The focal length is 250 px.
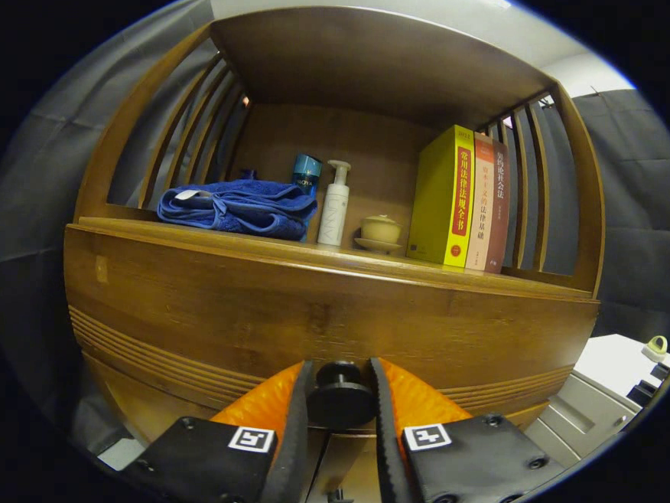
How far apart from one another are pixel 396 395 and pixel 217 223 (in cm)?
24.3

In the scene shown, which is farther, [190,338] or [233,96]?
[233,96]

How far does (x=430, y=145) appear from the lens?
1.575 feet

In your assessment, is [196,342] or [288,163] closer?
[196,342]

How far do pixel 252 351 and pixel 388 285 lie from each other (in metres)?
0.09

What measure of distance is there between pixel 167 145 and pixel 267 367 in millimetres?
386

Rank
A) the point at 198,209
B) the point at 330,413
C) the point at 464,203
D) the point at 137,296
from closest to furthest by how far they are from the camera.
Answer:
1. the point at 330,413
2. the point at 137,296
3. the point at 198,209
4. the point at 464,203

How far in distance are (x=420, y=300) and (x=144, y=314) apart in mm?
178

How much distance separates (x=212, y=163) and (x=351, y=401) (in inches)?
20.97

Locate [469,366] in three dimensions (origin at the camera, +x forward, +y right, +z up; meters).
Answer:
(0.138, 0.093, -0.090)

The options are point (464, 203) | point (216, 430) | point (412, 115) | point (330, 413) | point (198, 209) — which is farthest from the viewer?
point (412, 115)

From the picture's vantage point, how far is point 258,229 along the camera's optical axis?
10.51 inches

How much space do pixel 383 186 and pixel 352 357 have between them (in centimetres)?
48.7

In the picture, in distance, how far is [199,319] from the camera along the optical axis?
0.13 metres

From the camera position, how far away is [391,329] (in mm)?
133

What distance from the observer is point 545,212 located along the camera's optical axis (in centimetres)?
27.8

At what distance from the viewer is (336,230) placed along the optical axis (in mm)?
497

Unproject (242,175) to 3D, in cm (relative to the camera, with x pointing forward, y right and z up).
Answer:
(51.3, -20.6, 19.6)

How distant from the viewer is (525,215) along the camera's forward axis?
1.100 ft

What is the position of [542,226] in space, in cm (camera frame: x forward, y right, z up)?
(28.2, 31.2, 5.1)

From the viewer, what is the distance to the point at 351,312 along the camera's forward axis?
0.434ft

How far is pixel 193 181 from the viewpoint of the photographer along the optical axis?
40.4 centimetres

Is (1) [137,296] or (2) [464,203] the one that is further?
(2) [464,203]
